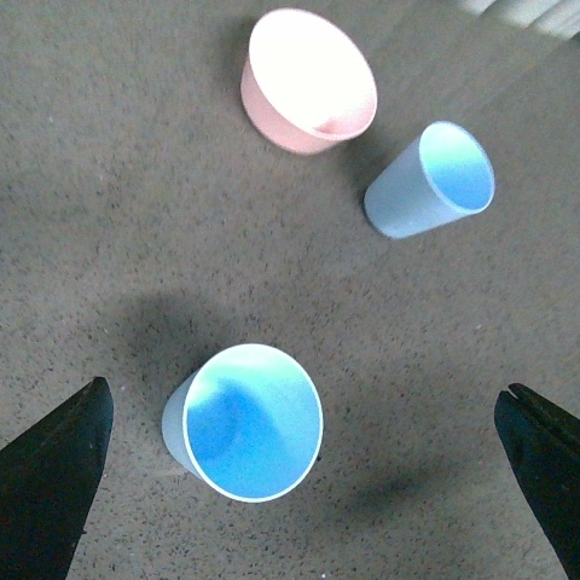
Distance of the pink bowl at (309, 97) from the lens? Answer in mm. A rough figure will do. 425
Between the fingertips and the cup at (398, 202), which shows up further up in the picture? The cup at (398, 202)
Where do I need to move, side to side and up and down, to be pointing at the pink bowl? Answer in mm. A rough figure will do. right 39, up 10
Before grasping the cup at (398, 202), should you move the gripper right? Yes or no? Yes
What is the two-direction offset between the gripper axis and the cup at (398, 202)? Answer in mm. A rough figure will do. right 103, down 56
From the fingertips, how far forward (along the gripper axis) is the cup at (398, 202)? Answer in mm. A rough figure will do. 289
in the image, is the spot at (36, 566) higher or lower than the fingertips Lower
